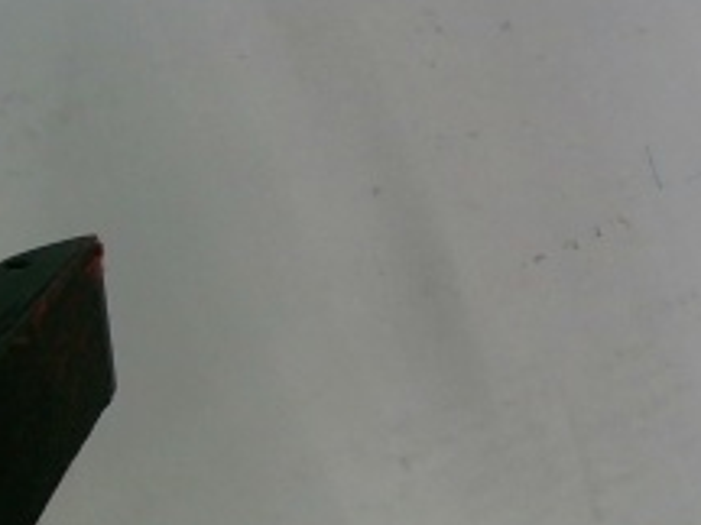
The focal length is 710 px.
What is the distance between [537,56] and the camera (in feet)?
0.786

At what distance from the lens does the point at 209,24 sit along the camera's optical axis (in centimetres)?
24.0

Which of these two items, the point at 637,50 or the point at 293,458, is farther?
the point at 293,458

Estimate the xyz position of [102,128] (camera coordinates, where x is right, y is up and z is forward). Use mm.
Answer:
(-88, 48, 250)

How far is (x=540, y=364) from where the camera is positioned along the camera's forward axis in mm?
267

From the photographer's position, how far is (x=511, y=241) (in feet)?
0.840

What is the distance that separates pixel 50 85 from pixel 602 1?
0.194 m

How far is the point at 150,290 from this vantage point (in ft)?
0.868

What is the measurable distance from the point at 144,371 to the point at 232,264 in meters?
0.055

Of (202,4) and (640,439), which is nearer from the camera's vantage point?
(202,4)

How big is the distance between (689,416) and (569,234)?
8.7 cm

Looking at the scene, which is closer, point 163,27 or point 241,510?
point 163,27

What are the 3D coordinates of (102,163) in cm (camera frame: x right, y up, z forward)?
(-8.9, 3.6, 25.3)

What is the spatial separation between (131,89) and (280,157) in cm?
5.7

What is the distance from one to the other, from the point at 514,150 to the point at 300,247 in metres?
0.085

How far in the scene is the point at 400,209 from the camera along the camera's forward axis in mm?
254

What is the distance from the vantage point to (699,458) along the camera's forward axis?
0.274 metres

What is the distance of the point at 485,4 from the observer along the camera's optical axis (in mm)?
236

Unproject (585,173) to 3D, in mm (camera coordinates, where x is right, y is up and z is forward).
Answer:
(84, 32, 249)

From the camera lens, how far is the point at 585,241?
0.838ft

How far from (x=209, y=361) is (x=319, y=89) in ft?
0.362
